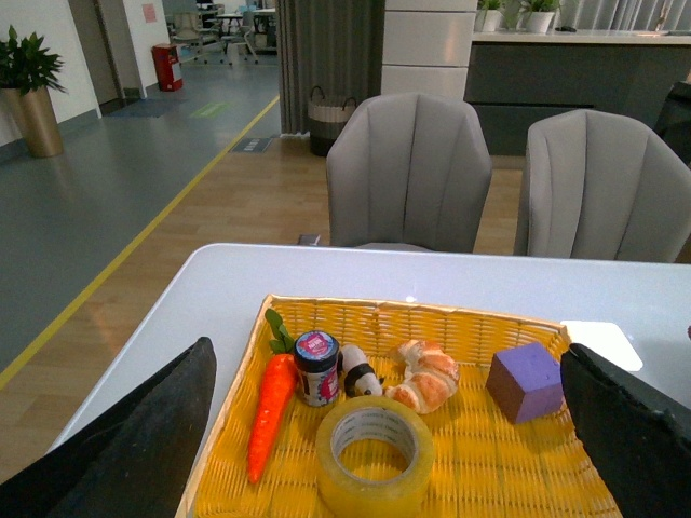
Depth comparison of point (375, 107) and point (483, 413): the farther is point (375, 107).
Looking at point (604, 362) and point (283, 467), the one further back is point (283, 467).
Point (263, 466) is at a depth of 422 mm.
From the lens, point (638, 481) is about 77 mm away.
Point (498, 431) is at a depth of 472 mm.
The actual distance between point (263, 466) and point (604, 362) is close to 401 mm.
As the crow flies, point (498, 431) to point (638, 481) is 437 mm.
